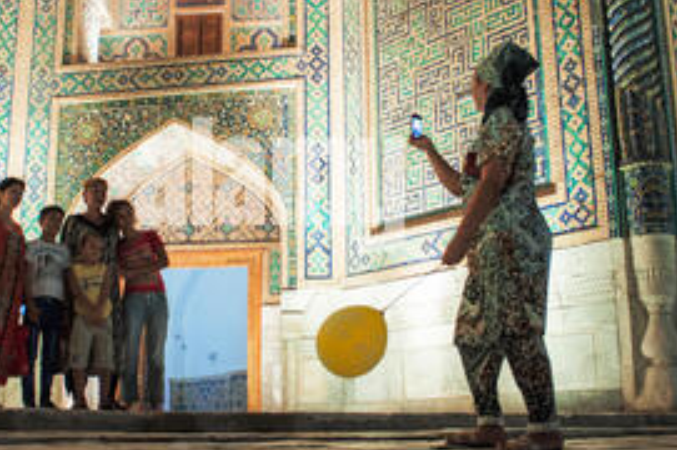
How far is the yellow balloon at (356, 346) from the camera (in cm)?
292.4
